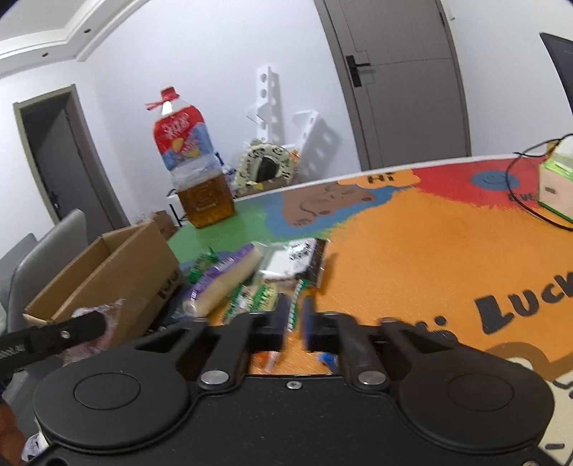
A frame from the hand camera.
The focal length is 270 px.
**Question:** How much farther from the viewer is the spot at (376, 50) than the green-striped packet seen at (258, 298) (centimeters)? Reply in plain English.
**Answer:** The difference in camera distance, the spot at (376, 50) minus the green-striped packet seen at (258, 298), is 113.2 centimeters.

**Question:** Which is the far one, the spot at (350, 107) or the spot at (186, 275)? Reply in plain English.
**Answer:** Between the spot at (186, 275) and the spot at (350, 107), the one that lies farther from the camera is the spot at (350, 107).

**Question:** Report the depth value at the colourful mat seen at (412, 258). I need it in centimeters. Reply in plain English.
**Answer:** The range from the camera to the colourful mat seen at (412, 258) is 26.6 centimeters.

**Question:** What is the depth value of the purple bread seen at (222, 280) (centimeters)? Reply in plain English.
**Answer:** The scene depth at the purple bread seen at (222, 280) is 29.2 centimeters.

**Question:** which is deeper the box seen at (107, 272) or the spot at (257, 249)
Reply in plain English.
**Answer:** In this photo, of the box seen at (107, 272) and the spot at (257, 249), the more distant one is the spot at (257, 249).

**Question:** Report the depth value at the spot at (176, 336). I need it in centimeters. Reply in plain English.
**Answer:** The camera is separated from the spot at (176, 336) by 7.8 centimeters.

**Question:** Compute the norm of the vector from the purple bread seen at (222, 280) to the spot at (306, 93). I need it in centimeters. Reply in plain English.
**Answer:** A straight line from the purple bread seen at (222, 280) to the spot at (306, 93) would be 172.0 centimeters long.

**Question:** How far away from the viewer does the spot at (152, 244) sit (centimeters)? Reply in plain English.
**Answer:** In camera coordinates, the spot at (152, 244) has a depth of 30.6 centimeters.

